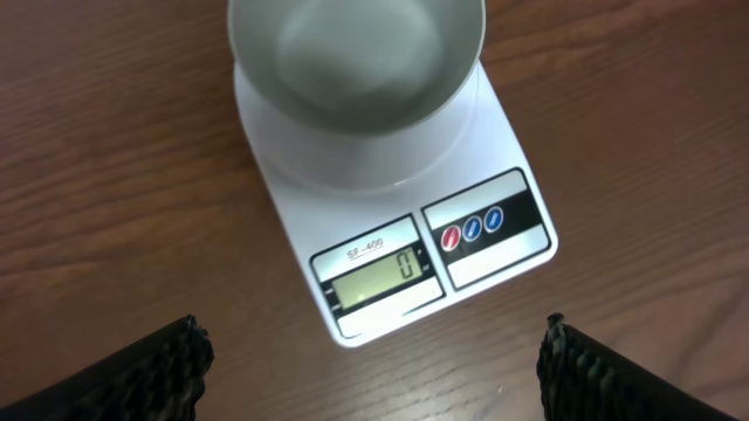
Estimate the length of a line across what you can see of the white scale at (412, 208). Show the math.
Physical size ≈ 15.0 cm
Edges: (279, 213), (506, 119)
Size in pixels = √((506 - 279)² + (213 - 119)²) = 246 px
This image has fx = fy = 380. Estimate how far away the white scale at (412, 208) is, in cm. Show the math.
Depth = focal length × physical size / size in pixels = 380 × 15.0 / 246 = 23.2 cm
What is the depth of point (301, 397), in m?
0.240
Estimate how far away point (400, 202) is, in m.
0.230
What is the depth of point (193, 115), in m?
0.257
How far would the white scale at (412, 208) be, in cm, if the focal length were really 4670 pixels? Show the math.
Depth = focal length × physical size / size in pixels = 4670 × 15.0 / 246 = 284.8 cm
